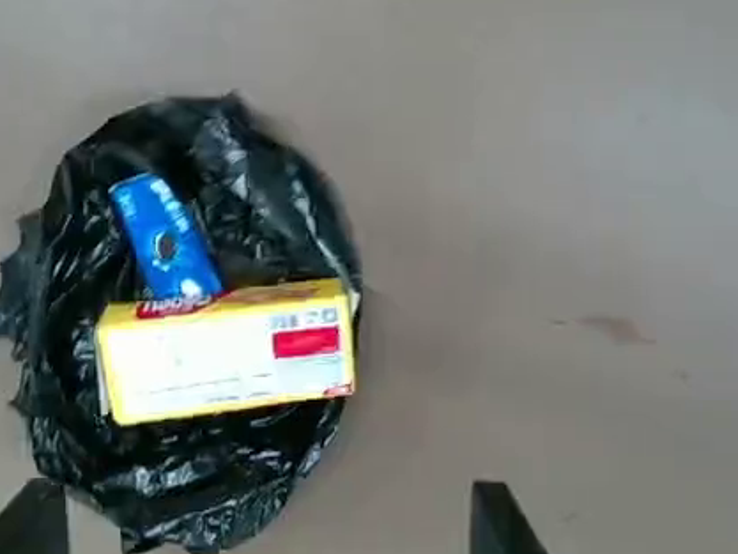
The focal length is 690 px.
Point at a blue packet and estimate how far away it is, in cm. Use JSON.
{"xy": [170, 250], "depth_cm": 55.8}
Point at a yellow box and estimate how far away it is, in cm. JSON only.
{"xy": [248, 347], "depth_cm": 55.2}
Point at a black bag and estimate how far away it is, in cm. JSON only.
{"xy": [197, 484], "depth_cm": 61.6}
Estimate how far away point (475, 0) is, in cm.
57.5
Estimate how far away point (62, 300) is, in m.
0.598
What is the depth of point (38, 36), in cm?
57.8
